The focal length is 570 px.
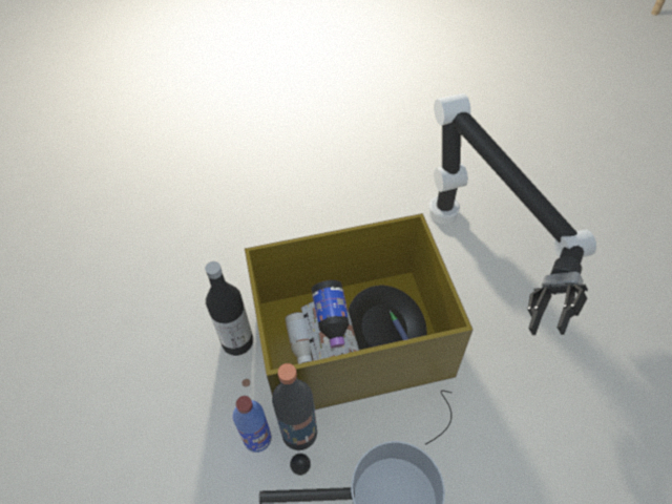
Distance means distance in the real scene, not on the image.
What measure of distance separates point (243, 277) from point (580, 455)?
85.3 centimetres

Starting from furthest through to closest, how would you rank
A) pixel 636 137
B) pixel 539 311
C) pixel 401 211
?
1. pixel 636 137
2. pixel 401 211
3. pixel 539 311

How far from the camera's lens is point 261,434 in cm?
110.7

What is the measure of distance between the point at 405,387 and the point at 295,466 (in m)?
0.292

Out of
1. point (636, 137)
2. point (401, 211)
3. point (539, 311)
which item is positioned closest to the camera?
point (539, 311)

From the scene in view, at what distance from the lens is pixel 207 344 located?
1320mm

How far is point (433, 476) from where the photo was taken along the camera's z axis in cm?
109.5

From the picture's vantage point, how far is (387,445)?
1093mm

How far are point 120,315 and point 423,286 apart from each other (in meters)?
0.735

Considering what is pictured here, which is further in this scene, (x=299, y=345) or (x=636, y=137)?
(x=636, y=137)

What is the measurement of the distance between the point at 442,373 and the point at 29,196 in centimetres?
124.3

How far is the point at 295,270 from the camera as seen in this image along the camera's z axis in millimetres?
1303

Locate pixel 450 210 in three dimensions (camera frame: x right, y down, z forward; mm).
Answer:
(303, -109, 1504)

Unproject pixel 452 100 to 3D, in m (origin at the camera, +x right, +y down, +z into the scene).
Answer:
(0.264, -0.345, 1.297)

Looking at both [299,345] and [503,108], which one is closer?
[299,345]

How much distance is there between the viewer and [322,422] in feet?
3.956

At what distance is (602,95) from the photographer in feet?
5.983

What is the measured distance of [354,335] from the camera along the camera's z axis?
1.195 meters

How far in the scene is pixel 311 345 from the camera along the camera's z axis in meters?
1.198

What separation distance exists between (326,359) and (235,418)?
0.204 meters

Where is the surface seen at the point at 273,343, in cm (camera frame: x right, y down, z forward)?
(-14.5, 21.4, 131.5)

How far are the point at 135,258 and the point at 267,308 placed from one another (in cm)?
38.7
